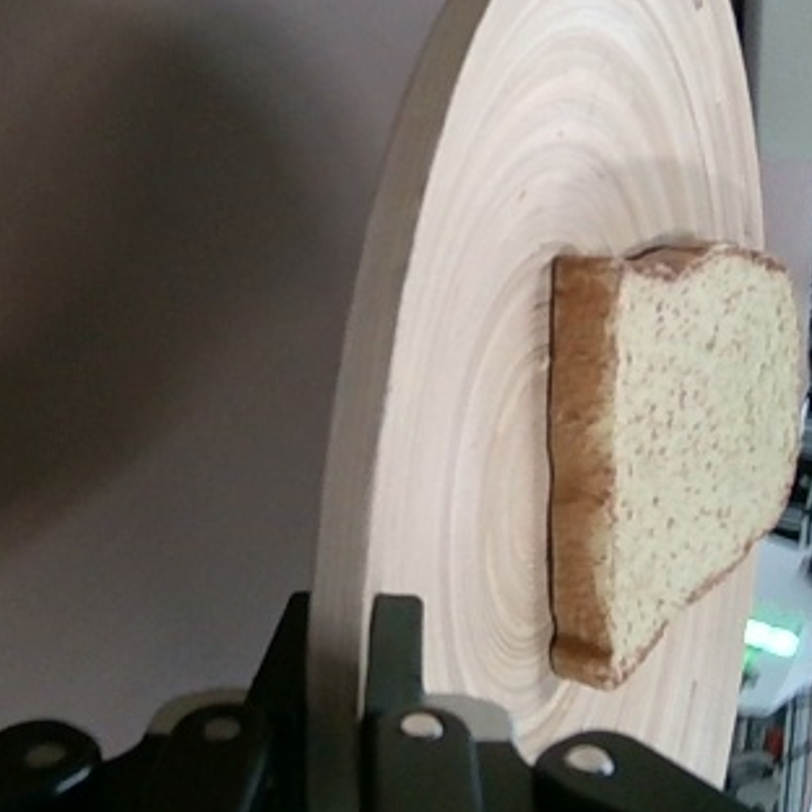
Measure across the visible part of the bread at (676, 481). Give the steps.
True size ~ 10.6 cm
Edges: (676, 243), (676, 615)
Apparent size = 615 - 243 = 372 px
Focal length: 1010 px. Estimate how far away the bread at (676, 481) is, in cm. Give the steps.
Depth = focal length * true size / apparent size = 1010 * 10.6 / 372 = 28.8 cm
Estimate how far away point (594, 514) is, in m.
0.252
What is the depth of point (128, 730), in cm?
27.3
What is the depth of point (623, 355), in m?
0.245
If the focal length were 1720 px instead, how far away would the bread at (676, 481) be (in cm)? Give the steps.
Depth = focal length * true size / apparent size = 1720 * 10.6 / 372 = 49.0 cm
